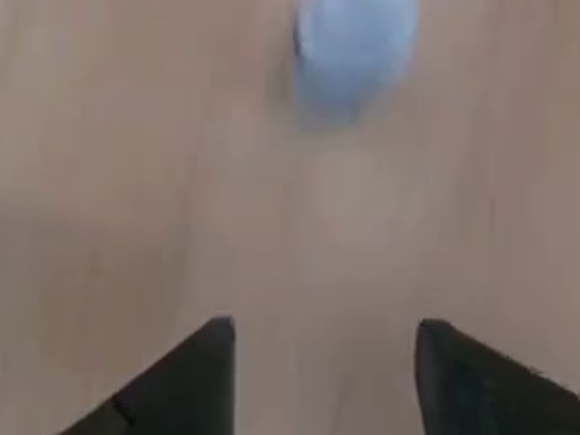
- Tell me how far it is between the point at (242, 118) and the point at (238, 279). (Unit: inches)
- 1.2 inches
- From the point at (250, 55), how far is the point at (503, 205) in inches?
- 2.2 inches
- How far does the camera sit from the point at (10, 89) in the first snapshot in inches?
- 4.8 inches
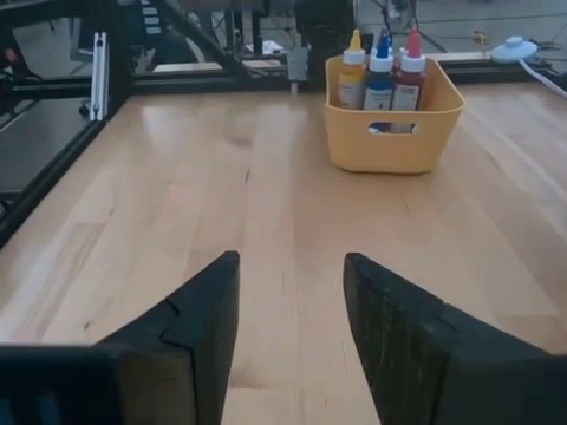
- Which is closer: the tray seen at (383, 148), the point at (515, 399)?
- the point at (515, 399)
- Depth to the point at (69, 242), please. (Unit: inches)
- 13.7 inches
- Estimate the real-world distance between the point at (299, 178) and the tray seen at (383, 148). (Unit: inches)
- 3.7 inches
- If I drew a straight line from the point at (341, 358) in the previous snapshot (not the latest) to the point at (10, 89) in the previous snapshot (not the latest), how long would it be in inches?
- 3.2 inches
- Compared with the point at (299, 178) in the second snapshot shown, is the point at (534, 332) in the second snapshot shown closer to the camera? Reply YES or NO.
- YES
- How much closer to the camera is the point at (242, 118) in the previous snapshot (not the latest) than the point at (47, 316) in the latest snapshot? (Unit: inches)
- 6.0 inches
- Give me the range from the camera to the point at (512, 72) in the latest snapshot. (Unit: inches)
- 26.2 inches
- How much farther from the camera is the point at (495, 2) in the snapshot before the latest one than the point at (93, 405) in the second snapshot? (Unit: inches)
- 3.8 inches
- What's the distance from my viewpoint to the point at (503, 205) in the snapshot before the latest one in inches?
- 5.0 inches
